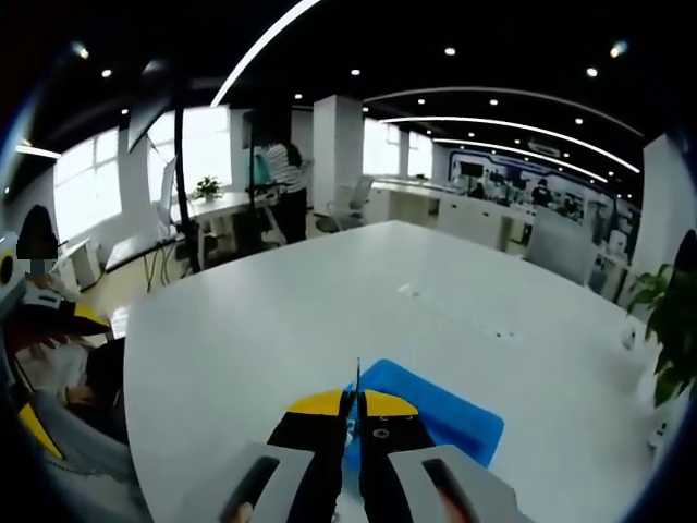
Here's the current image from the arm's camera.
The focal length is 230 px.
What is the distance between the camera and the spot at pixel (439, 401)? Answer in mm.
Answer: 212
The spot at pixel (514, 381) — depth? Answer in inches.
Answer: 10.2
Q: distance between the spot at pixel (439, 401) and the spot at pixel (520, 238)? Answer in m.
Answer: 3.760
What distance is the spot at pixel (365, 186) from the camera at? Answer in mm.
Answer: 2075
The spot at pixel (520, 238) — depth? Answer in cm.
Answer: 288.0
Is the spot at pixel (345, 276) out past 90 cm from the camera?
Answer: no
